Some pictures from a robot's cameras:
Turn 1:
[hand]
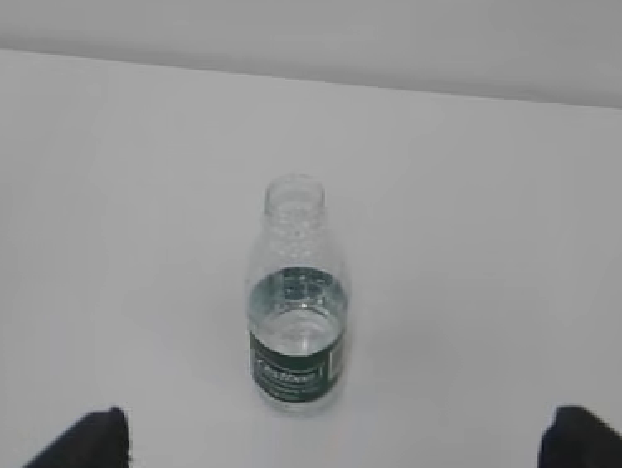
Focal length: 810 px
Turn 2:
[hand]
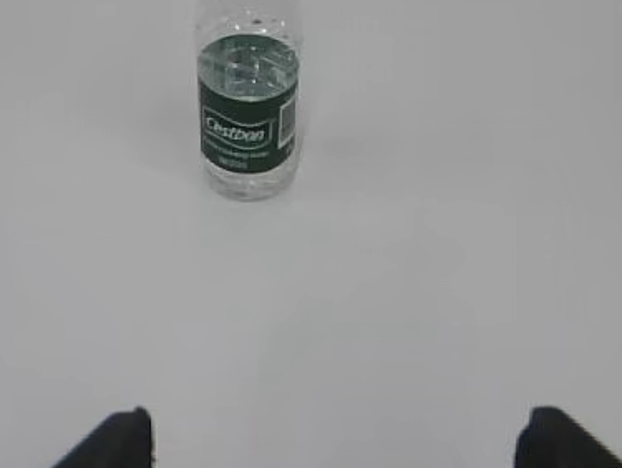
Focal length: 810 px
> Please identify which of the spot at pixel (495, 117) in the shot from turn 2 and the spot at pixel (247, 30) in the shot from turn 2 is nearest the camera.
spot at pixel (247, 30) in the shot from turn 2
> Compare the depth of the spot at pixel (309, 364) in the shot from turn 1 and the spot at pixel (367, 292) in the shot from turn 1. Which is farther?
spot at pixel (367, 292) in the shot from turn 1
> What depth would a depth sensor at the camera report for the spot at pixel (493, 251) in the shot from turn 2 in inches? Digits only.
18.8
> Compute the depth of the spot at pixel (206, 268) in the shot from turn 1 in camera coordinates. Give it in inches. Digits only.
22.6
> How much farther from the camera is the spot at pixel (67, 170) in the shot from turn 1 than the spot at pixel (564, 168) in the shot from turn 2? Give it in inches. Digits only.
4.0
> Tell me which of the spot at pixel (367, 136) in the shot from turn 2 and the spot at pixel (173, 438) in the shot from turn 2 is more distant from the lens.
spot at pixel (367, 136) in the shot from turn 2
